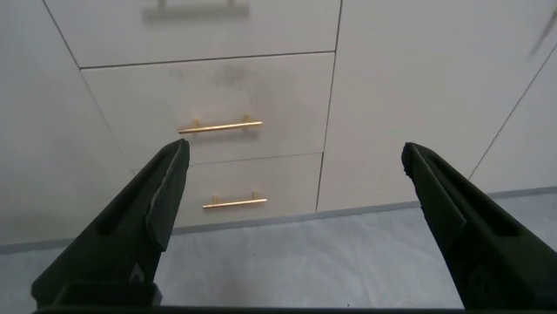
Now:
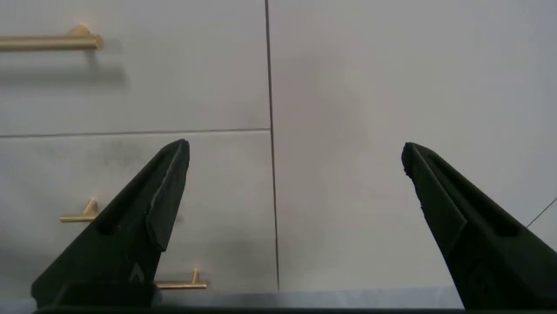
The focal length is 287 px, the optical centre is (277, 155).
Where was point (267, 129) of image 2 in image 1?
[333, 52]
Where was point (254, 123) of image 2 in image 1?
[325, 46]
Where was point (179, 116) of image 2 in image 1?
[276, 41]
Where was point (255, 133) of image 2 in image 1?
[325, 54]
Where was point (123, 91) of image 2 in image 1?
[246, 22]
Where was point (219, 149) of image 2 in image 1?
[296, 68]
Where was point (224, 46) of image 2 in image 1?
out of view
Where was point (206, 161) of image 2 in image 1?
[285, 79]
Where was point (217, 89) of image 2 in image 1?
[304, 20]
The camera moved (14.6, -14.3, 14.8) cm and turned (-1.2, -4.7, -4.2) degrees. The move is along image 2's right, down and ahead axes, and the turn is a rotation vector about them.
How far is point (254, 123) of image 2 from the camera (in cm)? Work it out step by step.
Match in image 1: (325, 46)
Lens distortion: small
Without the rotation = (325, 46) rotated by (1.2, 4.7, 4.2) degrees = (358, 42)
Disparity in x = 358 - 254 = 104 px
Pixels from centre = 358 - 277 = 81 px
Depth = (focal length * move right - pixels from centre * move ahead) / disparity = (287 * 14.6 - 81 * 14.8) / 104 = (4190.2 - 1198.8) / 104 = 2991.4 / 104 = 28.8 cm
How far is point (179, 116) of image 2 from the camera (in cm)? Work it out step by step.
Match in image 1: (276, 41)
Lens distortion: small
Without the rotation = (276, 41) rotated by (1.2, 4.7, 4.2) degrees = (308, 35)
Disparity in x = 308 - 179 = 129 px
Pixels from centre = 308 - 277 = 31 px
Depth = (focal length * move right - pixels from centre * move ahead) / disparity = (287 * 14.6 - 31 * 14.8) / 129 = (4190.2 - 458.8) / 129 = 3731.4 / 129 = 28.9 cm
